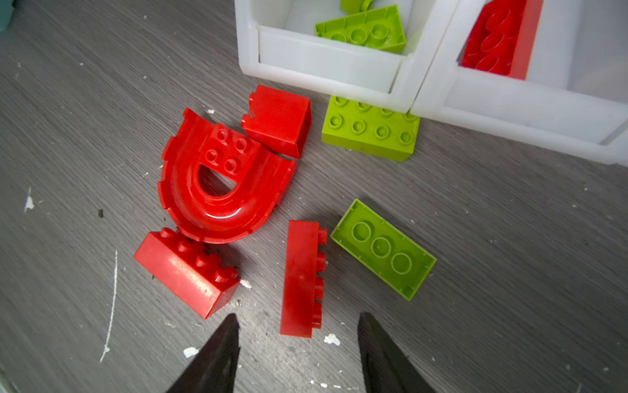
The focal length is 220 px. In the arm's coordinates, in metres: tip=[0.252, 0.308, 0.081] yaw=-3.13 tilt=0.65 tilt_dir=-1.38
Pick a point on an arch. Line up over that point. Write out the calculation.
Arch: at (221, 210)
Spot straight below the gripper: (306, 300)
Offset right in the picture ≈ -0.063 m
Offset up in the picture ≈ 0.053 m
Picture right, in the arm's axes = (cos(yaw), sin(yaw)) = (cos(-3.13), sin(-3.13)) = (-1.000, -0.012)
Picture up, in the arm's axes = (-sin(yaw), cos(yaw)) = (0.012, -1.000)
Move = offset right × picture right + offset up × picture up = -0.063 × (-1.000, -0.012) + 0.053 × (0.012, -1.000) = (0.064, -0.052) m
New position = tip + move = (0.252, 0.308) + (0.064, -0.052) = (0.316, 0.256) m
Distance to move = √(0.064² + (-0.052)²) = 0.082 m
Already lined up (within 0.02 m)? 0.082 ≥ 0.02, so no
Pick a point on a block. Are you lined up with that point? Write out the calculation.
Block: at (276, 120)
Spot straight below the gripper: (306, 300)
Offset right in the picture ≈ -0.018 m
Offset up in the picture ≈ 0.106 m
Picture right, in the arm's axes = (cos(yaw), sin(yaw)) = (cos(-3.13), sin(-3.13)) = (-1.000, -0.012)
Picture up, in the arm's axes = (-sin(yaw), cos(yaw)) = (0.012, -1.000)
Move = offset right × picture right + offset up × picture up = -0.018 × (-1.000, -0.012) + 0.106 × (0.012, -1.000) = (0.019, -0.106) m
New position = tip + move = (0.252, 0.308) + (0.019, -0.106) = (0.271, 0.202) m
Distance to move = √(0.019² + (-0.106)²) = 0.108 m
Lined up (within 0.02 m)? 0.108 ≥ 0.02, so no
